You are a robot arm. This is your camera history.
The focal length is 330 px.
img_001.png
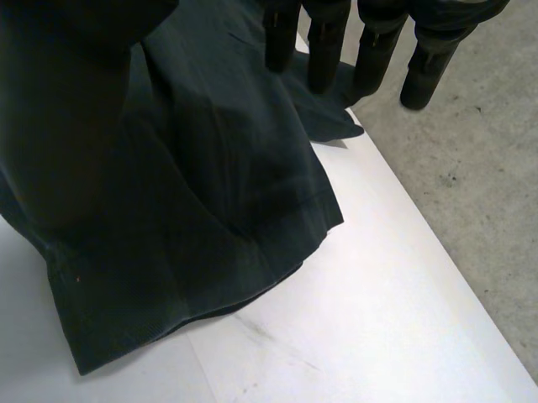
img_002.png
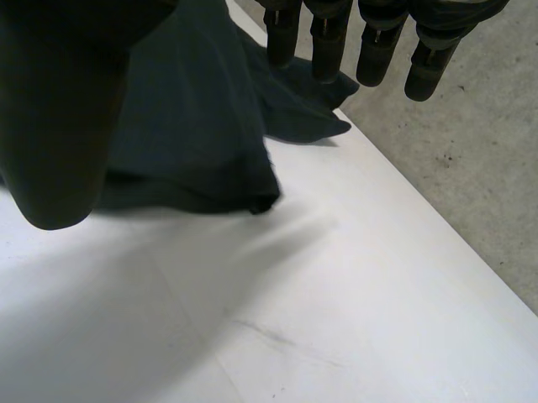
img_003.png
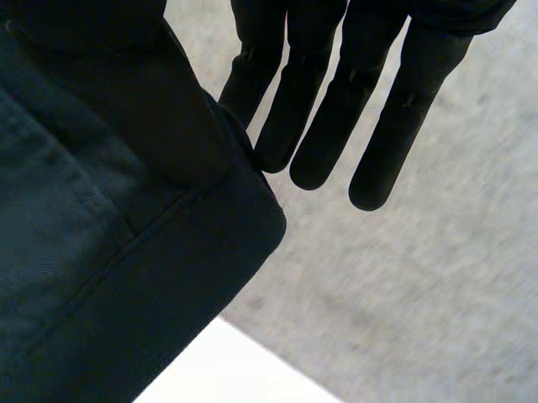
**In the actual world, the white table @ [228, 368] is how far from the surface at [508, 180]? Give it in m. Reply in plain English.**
About 0.563 m, straight-line.

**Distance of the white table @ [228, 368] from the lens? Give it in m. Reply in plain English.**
I'd say 0.554 m.

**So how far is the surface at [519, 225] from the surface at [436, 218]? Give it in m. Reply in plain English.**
Straight line: 0.126 m.

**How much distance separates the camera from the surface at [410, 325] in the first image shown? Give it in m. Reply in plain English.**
Approximately 0.314 m.

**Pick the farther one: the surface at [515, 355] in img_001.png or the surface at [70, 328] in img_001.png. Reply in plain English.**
The surface at [515, 355] in img_001.png sits farther back.

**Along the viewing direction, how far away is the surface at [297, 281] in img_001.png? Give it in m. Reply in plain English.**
I'd say 0.232 m.

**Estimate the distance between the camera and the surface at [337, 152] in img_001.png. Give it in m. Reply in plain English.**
Depth: 0.459 m.

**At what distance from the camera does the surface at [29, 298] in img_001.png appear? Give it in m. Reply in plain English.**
About 0.128 m from the camera.

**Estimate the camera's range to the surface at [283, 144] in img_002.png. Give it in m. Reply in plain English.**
About 0.395 m.

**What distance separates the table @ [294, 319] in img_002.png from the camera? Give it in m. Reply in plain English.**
Close to 0.217 m.

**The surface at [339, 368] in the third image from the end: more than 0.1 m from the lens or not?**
Yep

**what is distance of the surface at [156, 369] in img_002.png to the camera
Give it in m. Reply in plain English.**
0.155 m, roughly.

